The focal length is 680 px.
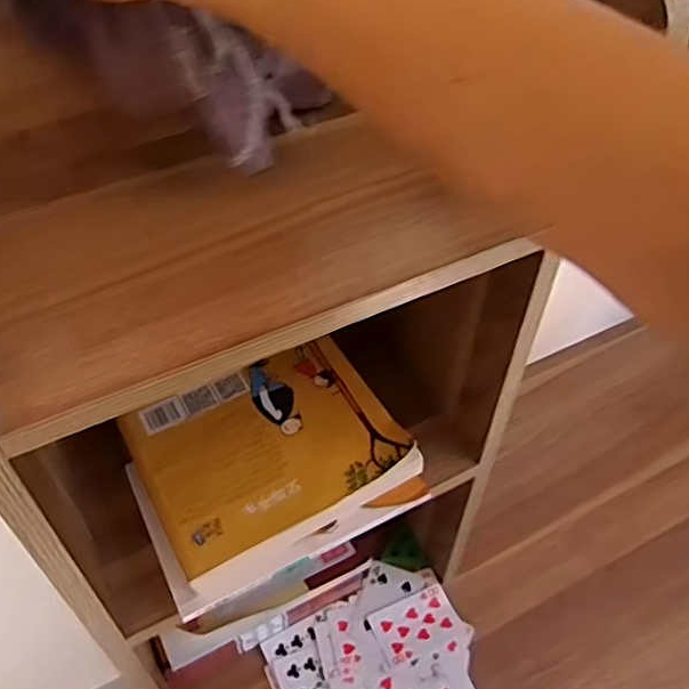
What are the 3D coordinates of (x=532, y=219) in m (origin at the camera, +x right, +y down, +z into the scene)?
(0.063, -0.042, 0.235)

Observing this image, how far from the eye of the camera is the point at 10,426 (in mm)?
278

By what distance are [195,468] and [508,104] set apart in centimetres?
37.0

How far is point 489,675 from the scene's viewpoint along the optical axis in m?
0.674

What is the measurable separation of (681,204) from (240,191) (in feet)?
0.794

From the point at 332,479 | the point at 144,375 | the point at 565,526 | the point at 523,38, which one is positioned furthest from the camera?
the point at 565,526

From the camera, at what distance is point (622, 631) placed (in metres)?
0.707

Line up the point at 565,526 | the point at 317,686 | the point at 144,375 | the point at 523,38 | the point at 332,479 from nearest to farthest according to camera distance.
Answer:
the point at 523,38
the point at 144,375
the point at 332,479
the point at 317,686
the point at 565,526

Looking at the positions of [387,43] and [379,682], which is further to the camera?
[379,682]

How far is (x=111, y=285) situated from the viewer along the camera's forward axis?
0.345 m

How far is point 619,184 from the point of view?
0.708ft

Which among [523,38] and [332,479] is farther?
[332,479]

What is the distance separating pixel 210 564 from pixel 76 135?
0.291 m

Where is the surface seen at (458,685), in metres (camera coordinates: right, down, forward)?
(0.107, 0.324, 0.662)

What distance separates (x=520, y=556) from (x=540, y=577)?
2.8 centimetres

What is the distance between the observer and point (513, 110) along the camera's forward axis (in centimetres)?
22.4

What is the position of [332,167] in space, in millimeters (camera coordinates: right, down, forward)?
(-7, -99, 383)

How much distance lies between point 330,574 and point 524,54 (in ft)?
1.816

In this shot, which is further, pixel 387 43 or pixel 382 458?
pixel 382 458

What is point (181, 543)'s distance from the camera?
47.0cm

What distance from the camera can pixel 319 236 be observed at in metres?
0.362

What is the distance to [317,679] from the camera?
66.4cm

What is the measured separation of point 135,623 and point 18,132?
326 millimetres
